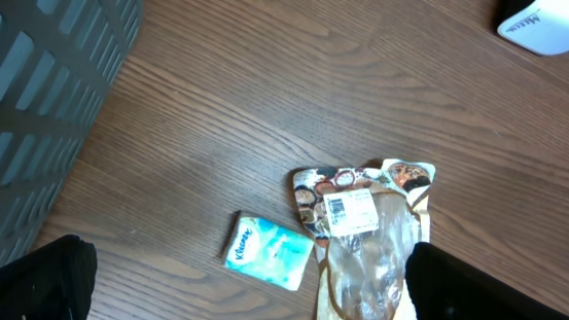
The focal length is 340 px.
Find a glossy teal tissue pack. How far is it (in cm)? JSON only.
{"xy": [268, 250], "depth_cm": 30.9}
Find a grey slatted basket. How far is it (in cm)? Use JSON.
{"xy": [30, 13], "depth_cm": 12.5}
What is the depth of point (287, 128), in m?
0.351
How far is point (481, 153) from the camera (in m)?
0.389
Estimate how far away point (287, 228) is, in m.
0.317
